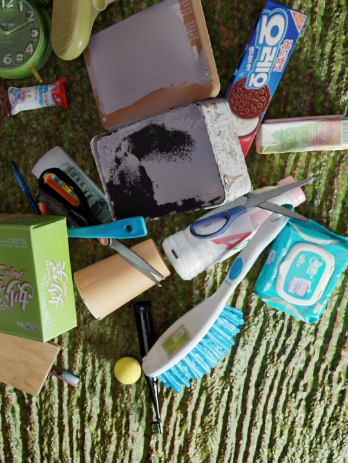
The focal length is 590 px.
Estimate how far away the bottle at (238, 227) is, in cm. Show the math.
Edges: (165, 255), (314, 178)
Real size parallel to the image plane ≈ 23.0 cm
Size in the image = √((314 - 165)² + (255 - 178)²) = 168 px
Distance from the camera = focal length × real size / size in the image = 590 × 23.0 / 168 = 80.8 cm
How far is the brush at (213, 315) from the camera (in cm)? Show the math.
Edges: (288, 218), (146, 375)
Real size parallel to the image plane ≈ 29.1 cm
Size in the image = √((288 - 146)² + (375 - 218)²) = 212 px
Distance from the camera = focal length × real size / size in the image = 590 × 29.1 / 212 = 81.0 cm
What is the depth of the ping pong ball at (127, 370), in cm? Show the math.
Edges: (127, 356), (127, 384)
Real size parallel to the image plane ≈ 4.2 cm
Size in the image = 384 - 356 = 28 px
Distance from the camera = focal length × real size / size in the image = 590 × 4.2 / 28 = 88.5 cm
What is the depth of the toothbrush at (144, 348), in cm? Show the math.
Edges: (141, 300), (159, 433)
Real size parallel to the image plane ≈ 20.3 cm
Size in the image = √((159 - 141)² + (433 - 300)²) = 134 px
Distance from the camera = focal length × real size / size in the image = 590 × 20.3 / 134 = 89.4 cm
